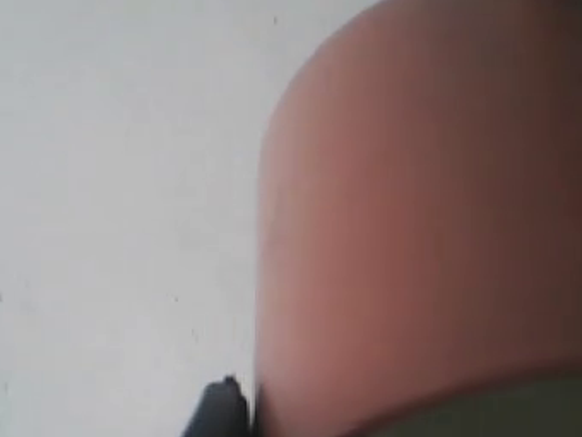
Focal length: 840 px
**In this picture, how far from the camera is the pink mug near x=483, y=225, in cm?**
Looks like 8.9 centimetres.

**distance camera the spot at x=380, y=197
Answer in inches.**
Its depth is about 3.9 inches.

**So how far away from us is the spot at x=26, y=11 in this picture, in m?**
0.361 metres.

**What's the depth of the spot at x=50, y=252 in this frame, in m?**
The camera is 0.341 metres from the spot at x=50, y=252.

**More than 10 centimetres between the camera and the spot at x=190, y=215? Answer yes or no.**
yes

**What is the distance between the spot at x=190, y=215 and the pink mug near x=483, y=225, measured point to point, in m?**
It's about 0.249 metres.

